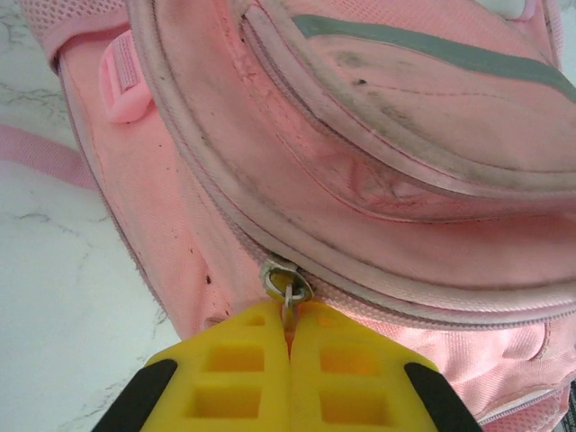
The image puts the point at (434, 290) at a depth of 7.7 cm.
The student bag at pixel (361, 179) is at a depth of 8.4 cm.
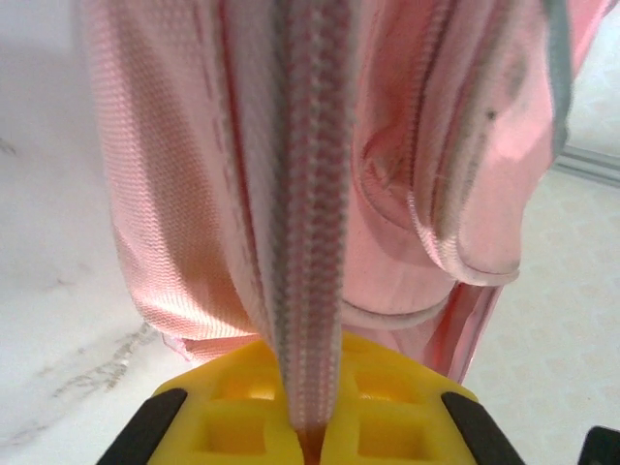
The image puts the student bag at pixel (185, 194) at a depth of 7.5 cm.
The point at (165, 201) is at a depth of 7.6 cm.
